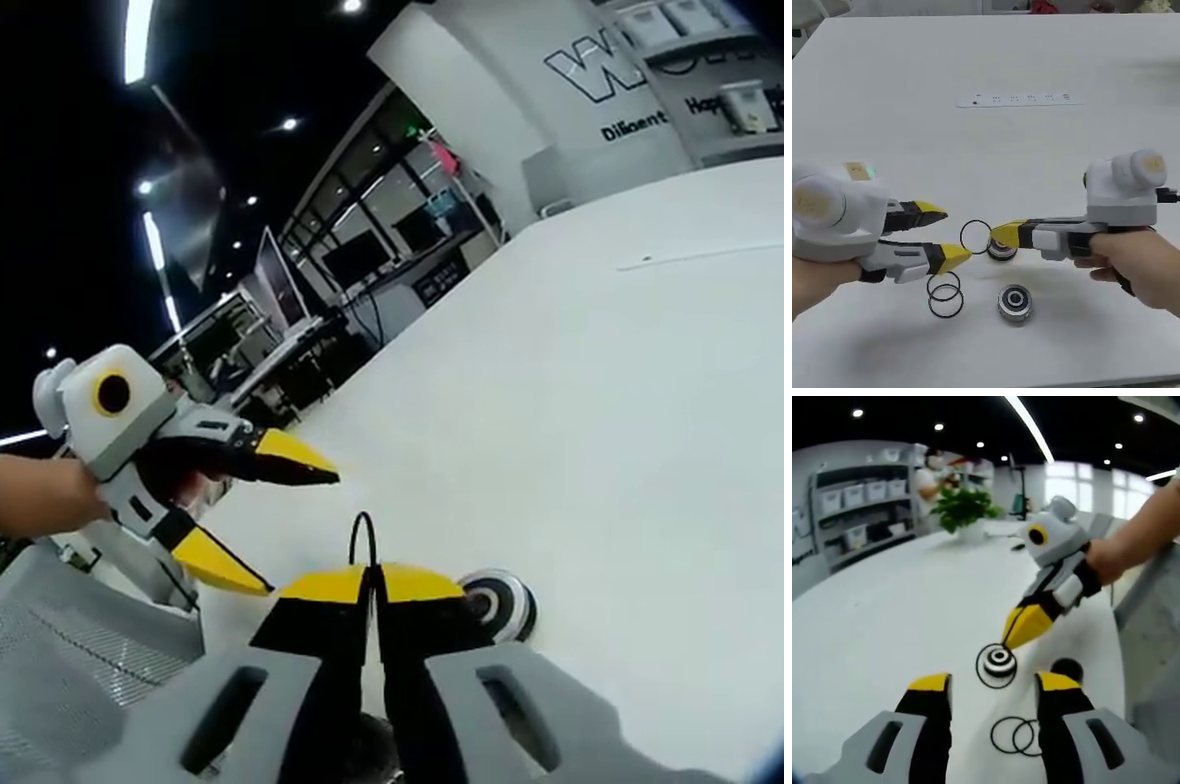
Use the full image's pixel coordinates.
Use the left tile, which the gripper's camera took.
Prompt: checking depth order, the point at <461, 138> or the point at <548, 208> nearer the camera?
Response: The point at <548, 208> sits closer.

Prompt: What's the z-distance of the point at <284, 221> from the camera?
Response: Looks like 14.5 ft.

Prompt: From the camera's point of view, is the point at <505, 359> or the point at <377, 153> farther away?
Response: That would be the point at <377, 153>.

Prompt: Range to the point at <134, 245>?
Response: Approximately 8.6 ft.

